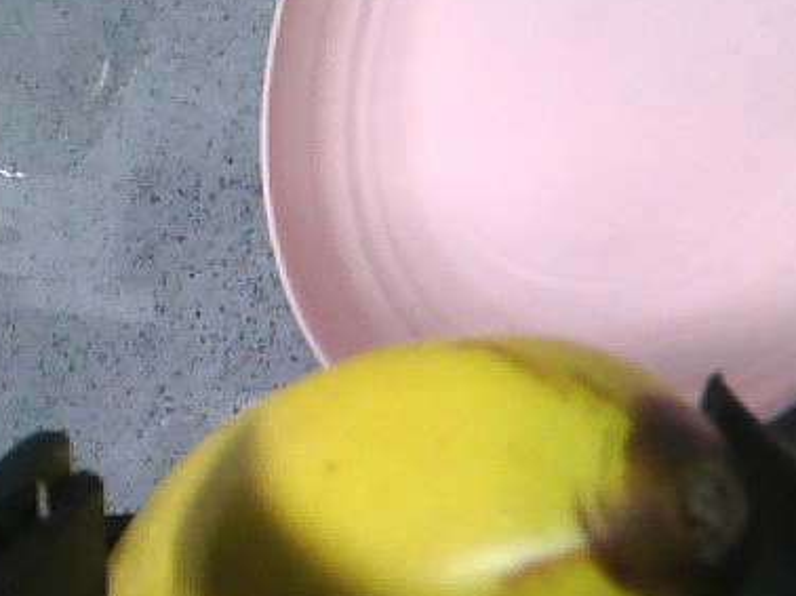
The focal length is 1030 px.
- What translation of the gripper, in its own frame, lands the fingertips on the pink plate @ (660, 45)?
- 5.8 cm right; 2.8 cm up; 11.9 cm forward
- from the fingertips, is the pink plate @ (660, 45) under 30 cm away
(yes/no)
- Yes
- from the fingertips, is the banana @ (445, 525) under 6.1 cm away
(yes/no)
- Yes
